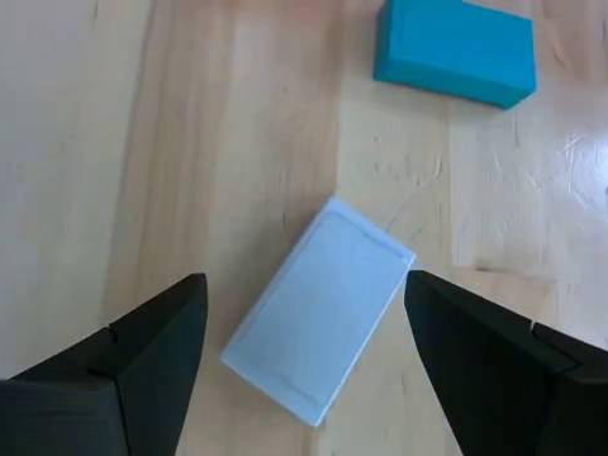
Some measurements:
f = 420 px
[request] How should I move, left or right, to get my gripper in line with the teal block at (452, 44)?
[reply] Right
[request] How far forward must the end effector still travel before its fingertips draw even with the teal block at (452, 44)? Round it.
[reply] 3 in
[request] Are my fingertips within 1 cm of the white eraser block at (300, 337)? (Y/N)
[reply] N
